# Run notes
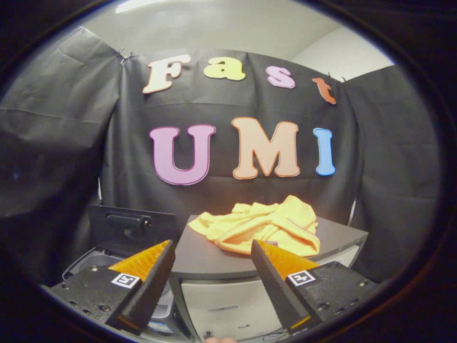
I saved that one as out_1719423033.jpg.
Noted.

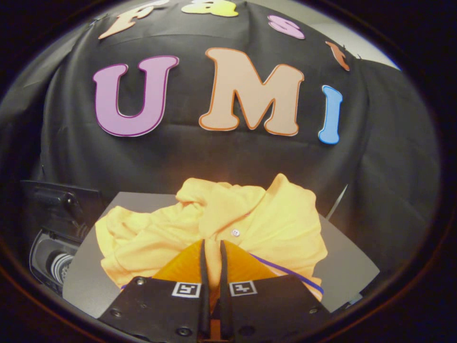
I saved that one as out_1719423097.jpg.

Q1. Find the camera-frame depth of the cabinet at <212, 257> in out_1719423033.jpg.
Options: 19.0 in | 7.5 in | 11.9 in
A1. 7.5 in

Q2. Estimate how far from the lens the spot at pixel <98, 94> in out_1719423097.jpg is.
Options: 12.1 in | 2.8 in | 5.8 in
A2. 12.1 in

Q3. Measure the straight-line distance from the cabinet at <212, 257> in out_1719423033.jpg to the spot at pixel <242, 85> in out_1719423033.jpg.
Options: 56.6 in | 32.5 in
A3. 32.5 in

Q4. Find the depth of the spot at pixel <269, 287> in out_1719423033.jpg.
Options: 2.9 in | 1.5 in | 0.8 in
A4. 2.9 in

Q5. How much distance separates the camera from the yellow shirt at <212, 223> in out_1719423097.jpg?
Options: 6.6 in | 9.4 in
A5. 6.6 in

